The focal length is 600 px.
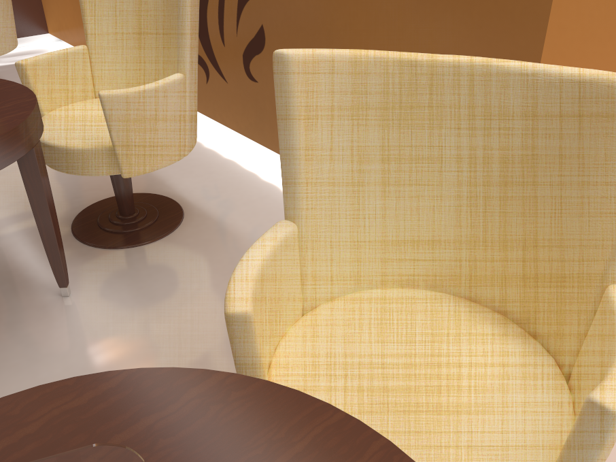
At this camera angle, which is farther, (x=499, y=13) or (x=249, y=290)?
(x=499, y=13)

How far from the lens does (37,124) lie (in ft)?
6.17

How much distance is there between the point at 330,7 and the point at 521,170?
139 centimetres

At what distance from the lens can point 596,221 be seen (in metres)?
1.10

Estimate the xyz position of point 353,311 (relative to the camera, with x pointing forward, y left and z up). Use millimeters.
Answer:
(1343, -102, -180)

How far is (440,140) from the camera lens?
1268mm

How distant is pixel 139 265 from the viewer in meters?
2.33

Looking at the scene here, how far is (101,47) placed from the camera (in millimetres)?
2543

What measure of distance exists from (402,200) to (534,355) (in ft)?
1.37

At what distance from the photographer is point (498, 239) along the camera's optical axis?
130 cm

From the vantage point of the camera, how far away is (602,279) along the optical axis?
1.09 metres

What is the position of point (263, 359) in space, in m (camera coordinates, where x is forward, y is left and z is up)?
(1.12, 0.08, -0.24)

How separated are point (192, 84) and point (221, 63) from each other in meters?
0.93

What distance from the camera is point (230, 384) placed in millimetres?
862

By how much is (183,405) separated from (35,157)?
1.31 meters

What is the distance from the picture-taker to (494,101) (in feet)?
3.94

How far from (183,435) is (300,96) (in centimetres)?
66

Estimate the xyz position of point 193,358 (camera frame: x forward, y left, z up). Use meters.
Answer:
(1.88, 0.36, -0.40)

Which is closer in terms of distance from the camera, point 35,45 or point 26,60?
point 26,60

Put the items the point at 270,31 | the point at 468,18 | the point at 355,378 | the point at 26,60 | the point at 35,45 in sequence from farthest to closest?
the point at 35,45 > the point at 270,31 > the point at 26,60 > the point at 468,18 > the point at 355,378

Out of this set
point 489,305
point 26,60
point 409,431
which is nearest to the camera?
point 409,431

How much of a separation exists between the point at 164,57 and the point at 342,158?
1521 mm
